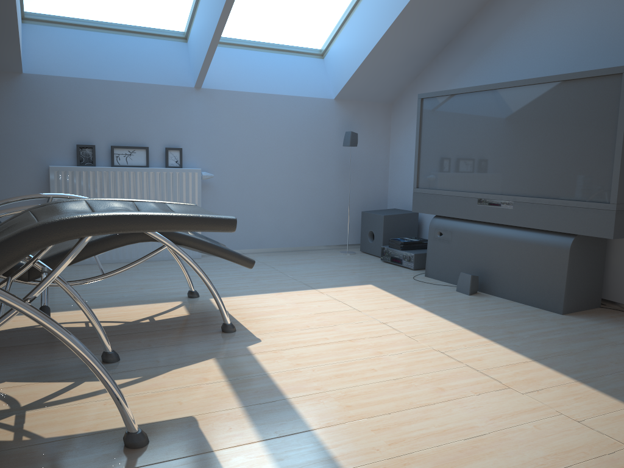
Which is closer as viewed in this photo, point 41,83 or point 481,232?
point 481,232

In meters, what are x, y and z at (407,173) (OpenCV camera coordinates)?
(0.96, -0.60, 5.43)

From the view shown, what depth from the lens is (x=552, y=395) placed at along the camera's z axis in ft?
6.93

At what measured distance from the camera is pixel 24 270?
2.11 m

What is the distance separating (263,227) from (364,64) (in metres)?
1.77

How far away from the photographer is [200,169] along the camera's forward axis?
186 inches

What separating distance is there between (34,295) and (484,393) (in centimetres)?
164

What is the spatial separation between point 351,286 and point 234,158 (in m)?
1.82

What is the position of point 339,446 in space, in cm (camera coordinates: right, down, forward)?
(9, 67, 169)

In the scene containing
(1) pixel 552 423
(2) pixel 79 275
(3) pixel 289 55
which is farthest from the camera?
(3) pixel 289 55

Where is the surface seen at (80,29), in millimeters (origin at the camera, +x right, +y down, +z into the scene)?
(-1938, -1709, 4516)

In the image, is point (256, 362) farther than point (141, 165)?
No

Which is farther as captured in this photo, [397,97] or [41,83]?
[397,97]

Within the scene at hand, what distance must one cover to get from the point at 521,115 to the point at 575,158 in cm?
49

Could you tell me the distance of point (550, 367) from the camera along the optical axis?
2.41 metres

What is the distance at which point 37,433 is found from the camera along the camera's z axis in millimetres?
1725

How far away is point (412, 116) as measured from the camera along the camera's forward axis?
5333 millimetres

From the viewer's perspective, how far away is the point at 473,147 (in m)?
3.89

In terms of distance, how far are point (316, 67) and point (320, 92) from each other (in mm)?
301

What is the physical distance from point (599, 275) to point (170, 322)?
8.69 feet

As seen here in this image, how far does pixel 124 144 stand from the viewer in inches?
179

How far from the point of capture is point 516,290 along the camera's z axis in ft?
11.7

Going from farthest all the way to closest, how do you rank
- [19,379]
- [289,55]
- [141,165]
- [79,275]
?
[289,55], [141,165], [79,275], [19,379]
